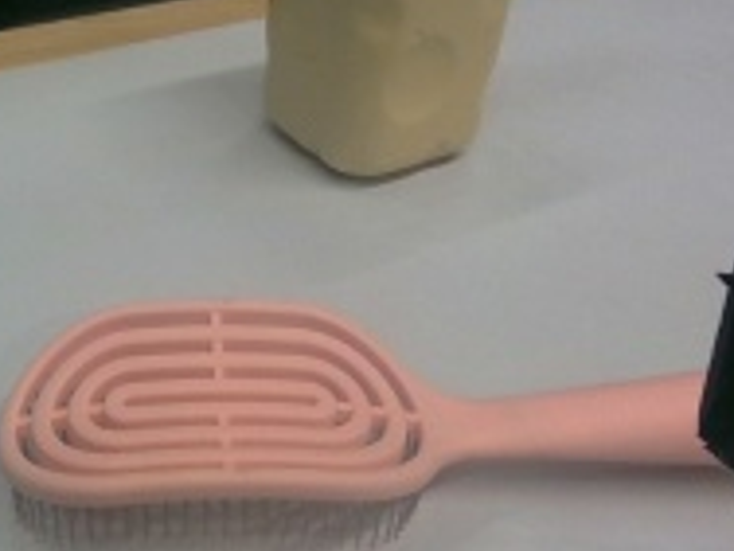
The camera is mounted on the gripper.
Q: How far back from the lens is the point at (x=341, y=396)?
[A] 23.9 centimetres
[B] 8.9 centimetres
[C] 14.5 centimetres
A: A
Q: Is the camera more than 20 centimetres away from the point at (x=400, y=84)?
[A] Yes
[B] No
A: A
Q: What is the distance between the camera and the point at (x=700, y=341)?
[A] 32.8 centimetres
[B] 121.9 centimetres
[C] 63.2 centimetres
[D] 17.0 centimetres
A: A
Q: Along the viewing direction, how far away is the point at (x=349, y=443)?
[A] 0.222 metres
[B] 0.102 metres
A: A
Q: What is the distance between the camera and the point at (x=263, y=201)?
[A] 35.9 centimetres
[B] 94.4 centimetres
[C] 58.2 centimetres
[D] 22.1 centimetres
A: A
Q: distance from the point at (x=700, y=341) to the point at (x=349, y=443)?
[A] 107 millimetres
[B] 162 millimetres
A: B
